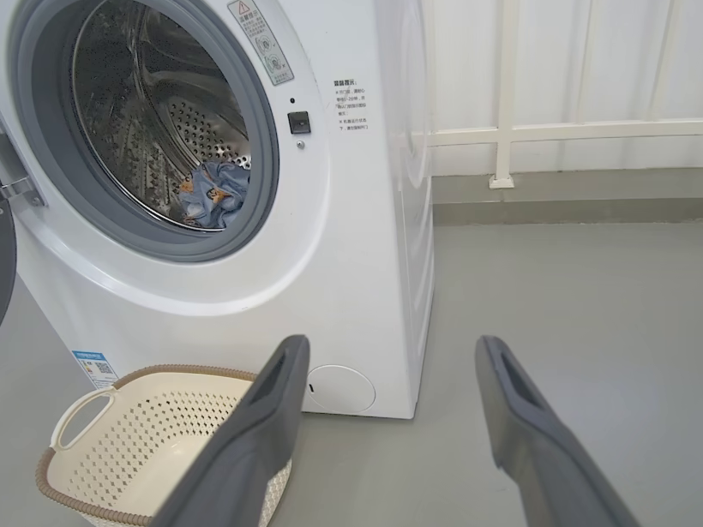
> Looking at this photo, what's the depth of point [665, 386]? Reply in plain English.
Point [665, 386] sits about 57.9 cm away.
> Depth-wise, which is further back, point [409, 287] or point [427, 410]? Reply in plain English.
I'd go with point [427, 410].
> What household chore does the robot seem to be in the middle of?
Doing the laundry
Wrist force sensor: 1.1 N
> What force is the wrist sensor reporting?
The wrist sensor is reporting a force of 1.1 N.
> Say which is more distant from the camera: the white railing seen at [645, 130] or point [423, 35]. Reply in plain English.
The white railing seen at [645, 130], it's more distant.
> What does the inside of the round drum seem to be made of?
It seems to be made of shiny metal with small holes in it.
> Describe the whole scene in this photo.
A white front-loading appliance stands open on a smooth grey floor, with a blue item inside its drum and a cream-coloured basket in front of it. Two grey gripper fingers reach in from the bottom edge. Behind, on the right, a white railing runs along a low ledge.
